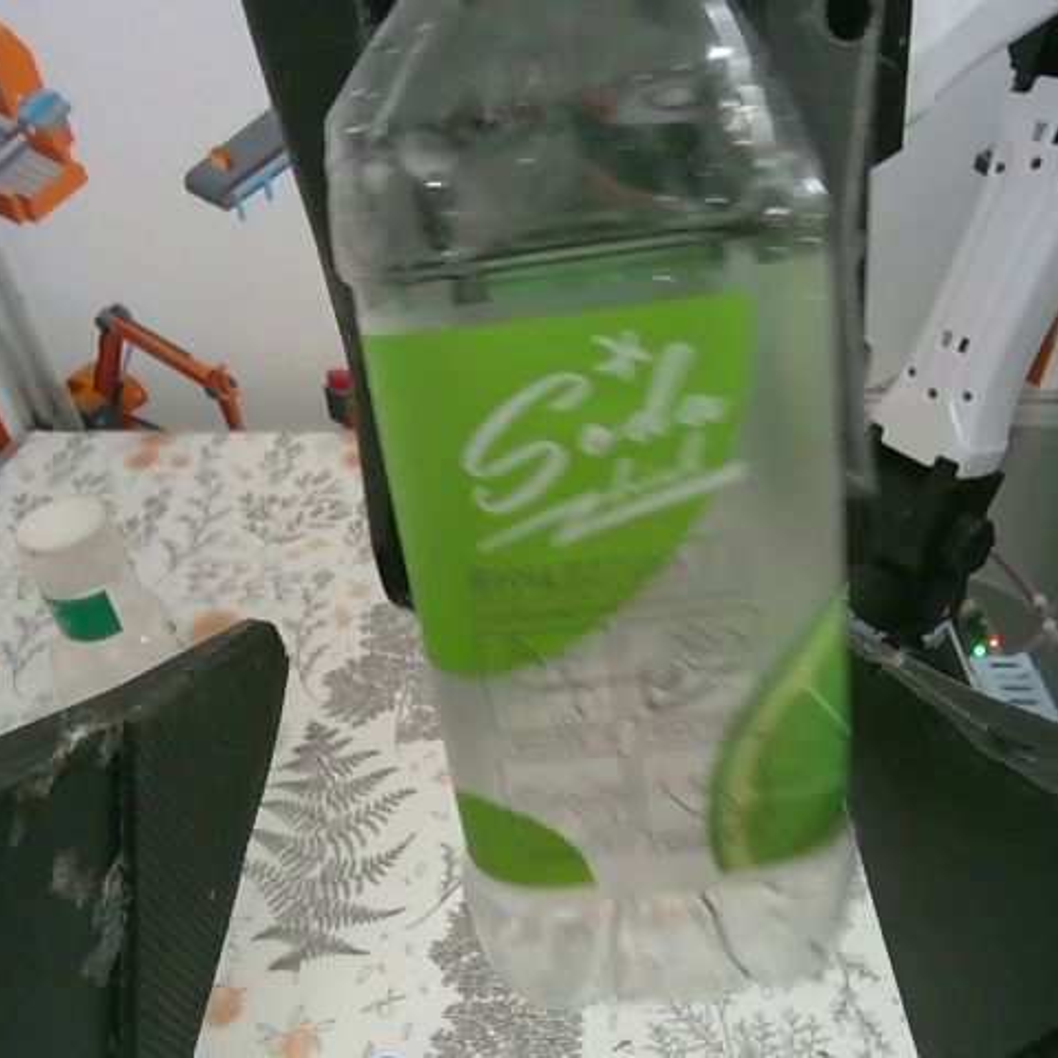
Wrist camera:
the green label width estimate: 3.6 centimetres
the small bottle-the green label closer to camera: the green label
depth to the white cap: 38.0 centimetres
